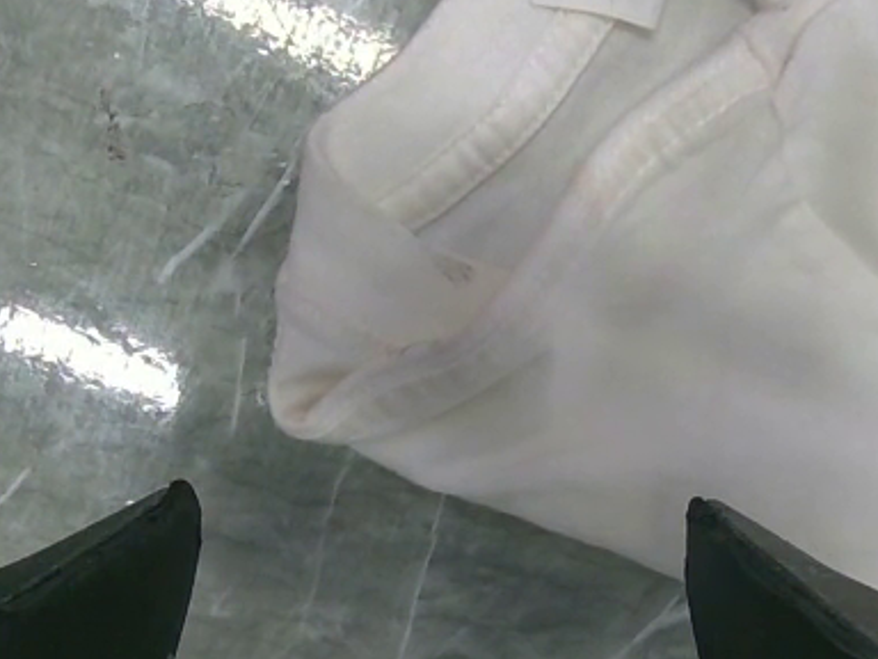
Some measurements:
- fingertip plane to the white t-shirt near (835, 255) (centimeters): 5
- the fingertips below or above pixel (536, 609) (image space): above
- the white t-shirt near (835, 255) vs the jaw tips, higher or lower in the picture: higher
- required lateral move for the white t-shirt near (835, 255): right
